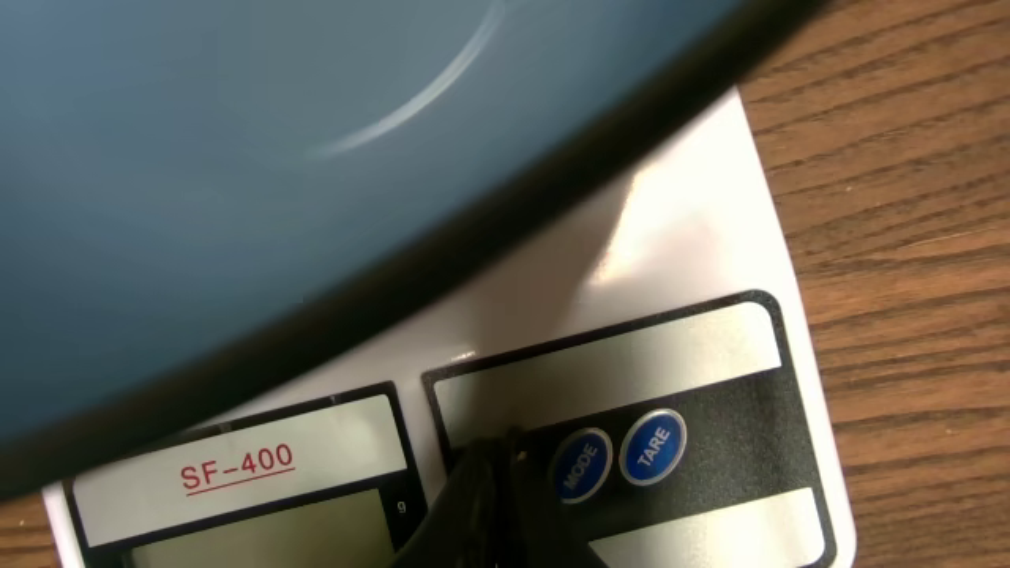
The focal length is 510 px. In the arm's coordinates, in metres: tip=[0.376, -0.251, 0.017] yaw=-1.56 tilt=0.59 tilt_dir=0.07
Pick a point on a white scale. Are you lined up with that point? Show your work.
White scale: at (619, 344)
Going straight down, the gripper lands at: (503, 459)
Error right in the picture ~ 0.022 m
Error up in the picture ~ 0.023 m
Picture right, in the arm's axes = (cos(yaw), sin(yaw)) = (cos(-1.56), sin(-1.56)) = (0.011, -1.000)
Picture up, in the arm's axes = (-sin(yaw), cos(yaw)) = (1.000, 0.011)
Move = error right * picture right + error up * picture up = 0.022 * (0.011, -1.000) + 0.023 * (1.000, 0.011) = (0.023, -0.022) m
Target = tip + move = (0.376, -0.251) + (0.023, -0.022) = (0.399, -0.273) m
Length of the move = sqrt(0.023**2 + (-0.022)**2) = 0.032 m
Lined up (within 0.02 m)? 0.032 >= 0.02, so no
